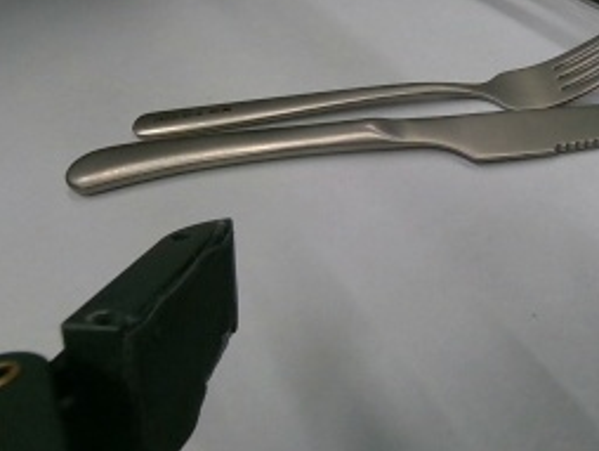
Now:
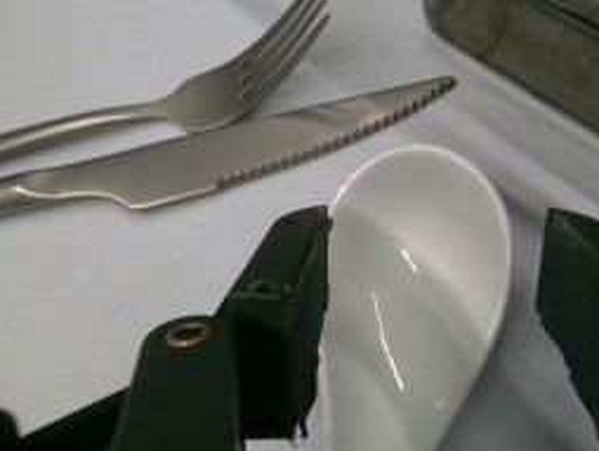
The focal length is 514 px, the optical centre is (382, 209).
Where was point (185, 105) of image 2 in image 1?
[503, 89]
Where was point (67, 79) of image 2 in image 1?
[381, 61]
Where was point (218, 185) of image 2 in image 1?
[555, 149]
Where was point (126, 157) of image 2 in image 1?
[461, 120]
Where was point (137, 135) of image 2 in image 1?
[462, 108]
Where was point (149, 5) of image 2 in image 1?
[447, 19]
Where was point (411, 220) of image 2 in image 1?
out of view
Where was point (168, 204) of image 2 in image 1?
[508, 159]
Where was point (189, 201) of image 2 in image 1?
[524, 160]
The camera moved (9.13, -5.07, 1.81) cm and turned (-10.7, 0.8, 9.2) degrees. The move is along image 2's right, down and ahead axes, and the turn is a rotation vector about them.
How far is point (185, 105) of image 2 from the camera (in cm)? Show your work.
In image 1: (503, 89)
Lens distortion: small
With the camera's turn undone = (503, 89) rotated by (10.7, -0.8, -9.2) degrees = (473, -36)
Shift in x = 473 − 185 = 288 px
Pixels from centre = 473 − 382 = 91 px
Depth = (focal length × move right − pixels from centre × move ahead) ÷ shift = (514 × 9.13 − 91 × 1.81) ÷ 288 = (4692.82 − 164.71) ÷ 288 = 4528.11 ÷ 288 = 15.7 cm
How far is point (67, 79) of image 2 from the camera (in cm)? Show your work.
In image 1: (381, 61)
Lens distortion: small
With the camera's turn undone = (381, 61) rotated by (10.7, -0.8, -9.2) degrees = (340, -47)
Shift in x = 340 − 67 = 273 px
Pixels from centre = 340 − 382 = -42 px
Depth = (focal length × move right − pixels from centre × move ahead) ÷ shift = (514 × 9.13 − (-42) × 1.81) ÷ 273 = (4692.82 − (-76.02)) ÷ 273 = 4768.84 ÷ 273 = 17.5 cm
